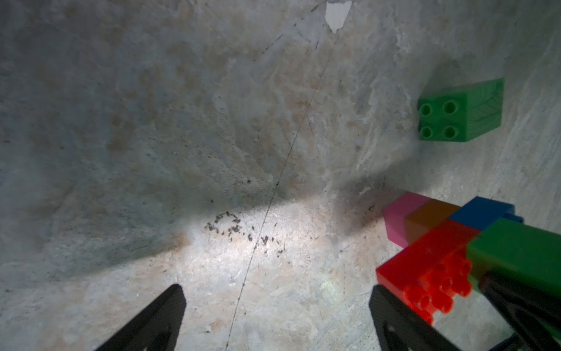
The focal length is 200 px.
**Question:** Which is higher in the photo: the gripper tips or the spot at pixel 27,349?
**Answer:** The gripper tips

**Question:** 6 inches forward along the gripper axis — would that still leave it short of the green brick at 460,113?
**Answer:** No

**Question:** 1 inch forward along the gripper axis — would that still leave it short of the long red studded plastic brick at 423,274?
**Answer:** No

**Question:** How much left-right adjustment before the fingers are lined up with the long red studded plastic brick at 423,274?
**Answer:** Right 80 millimetres

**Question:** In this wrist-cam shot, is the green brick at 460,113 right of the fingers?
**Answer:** Yes

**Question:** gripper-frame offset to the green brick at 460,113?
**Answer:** Right 125 millimetres; up 65 millimetres; forward 76 millimetres

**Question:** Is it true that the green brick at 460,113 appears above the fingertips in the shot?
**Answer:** Yes

